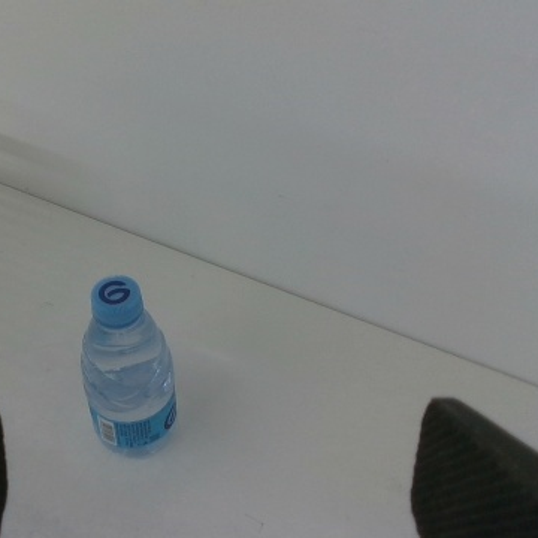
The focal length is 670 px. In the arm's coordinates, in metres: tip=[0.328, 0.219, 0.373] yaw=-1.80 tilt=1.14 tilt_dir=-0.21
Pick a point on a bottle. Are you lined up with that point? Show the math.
Bottle: at (129, 366)
Going straight down, the gripper lands: below the image
Offset right in the image ≈ -0.044 m
Offset up in the image ≈ 0.208 m
Image right, in the arm's axes = (cos(yaw), sin(yaw)) = (cos(-1.80), sin(-1.80)) = (-0.227, -0.974)
Image up, in the arm's axes = (-sin(yaw), cos(yaw)) = (0.974, -0.227)
Move = offset right × image right + offset up × image up = -0.044 × (-0.227, -0.974) + 0.208 × (0.974, -0.227) = (0.213, -0.004) m
Target = tip + move = (0.328, 0.219) + (0.213, -0.004) = (0.541, 0.215) m
Length of the move = √(0.213² + (-0.004)²) = 0.213 m
Lined up (within 0.02 m)? 0.213 ≥ 0.02, so no
